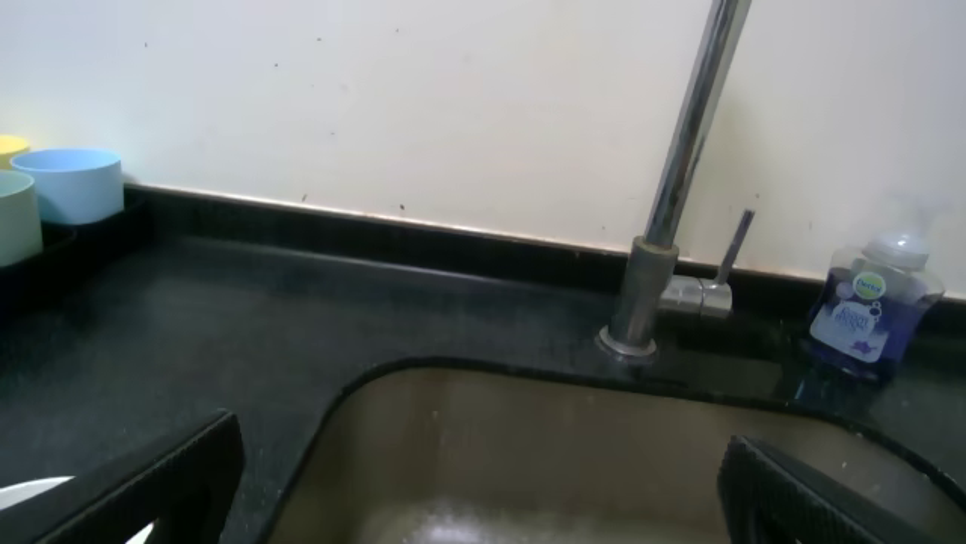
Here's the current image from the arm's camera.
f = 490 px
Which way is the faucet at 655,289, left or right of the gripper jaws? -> The faucet at 655,289? right.
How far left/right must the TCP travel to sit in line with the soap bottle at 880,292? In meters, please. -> That's 0.265 meters to the right.
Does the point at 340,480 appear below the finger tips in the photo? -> Yes.
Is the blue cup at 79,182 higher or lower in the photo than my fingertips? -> The blue cup at 79,182 is higher in the photo.
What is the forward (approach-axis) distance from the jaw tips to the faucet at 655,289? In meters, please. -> 0.214 meters.
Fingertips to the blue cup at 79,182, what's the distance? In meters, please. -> Close to 0.450 meters.
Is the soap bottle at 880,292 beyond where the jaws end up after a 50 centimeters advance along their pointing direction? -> no
